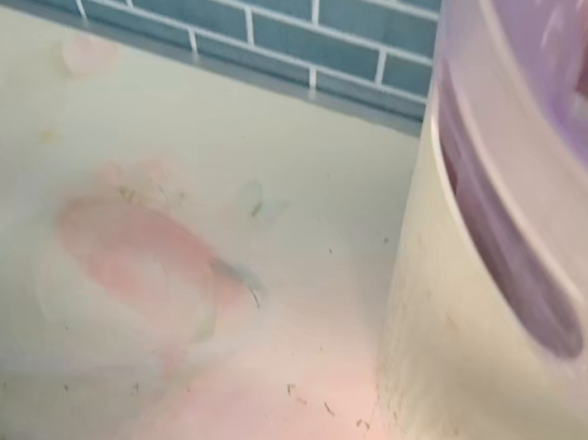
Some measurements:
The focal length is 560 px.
<question>Tell me the distance between the camera and the spot at (97, 234). (in inches) Round it.</question>
<answer>~18 inches</answer>
<question>For my depth test, please say which of the spot at (174, 187) and the spot at (531, 339) is the farther object.</question>
<answer>the spot at (174, 187)</answer>
<question>From the spot at (389, 81), how far is the spot at (97, 234), in inches? Round it.</question>
<answer>~11 inches</answer>
<question>For the spot at (296, 362) and the spot at (254, 35), whose distance to the camera is larger?</question>
<answer>the spot at (254, 35)</answer>
